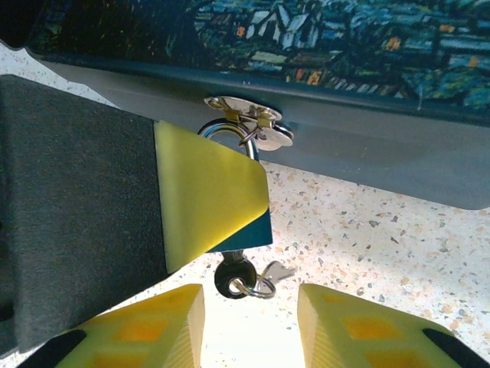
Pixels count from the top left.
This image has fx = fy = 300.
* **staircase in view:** No.
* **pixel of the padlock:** (x=217, y=130)
